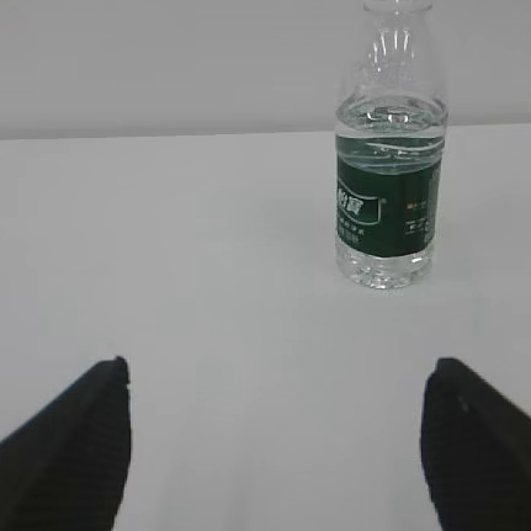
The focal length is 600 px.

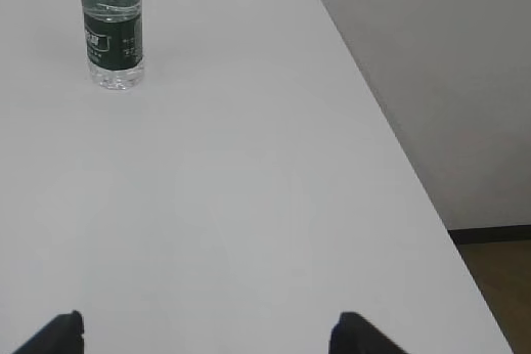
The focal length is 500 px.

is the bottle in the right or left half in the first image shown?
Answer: Right.
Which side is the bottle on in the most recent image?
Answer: Left.
